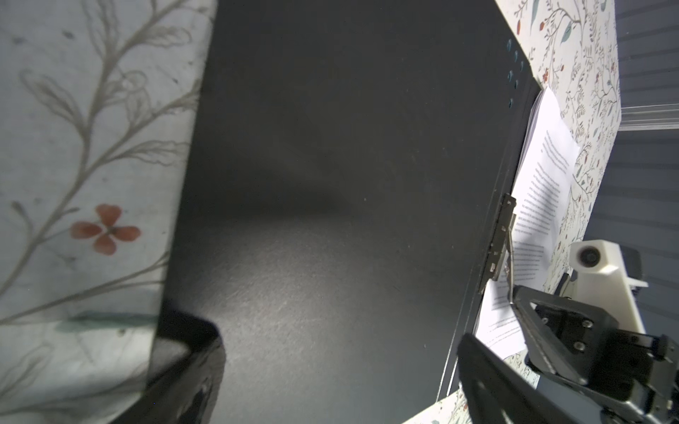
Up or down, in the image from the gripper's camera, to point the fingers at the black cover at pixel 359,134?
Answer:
up
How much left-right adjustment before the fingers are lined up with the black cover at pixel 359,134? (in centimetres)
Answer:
right 1.1 cm
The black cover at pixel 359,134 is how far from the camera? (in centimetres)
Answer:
11.6 cm
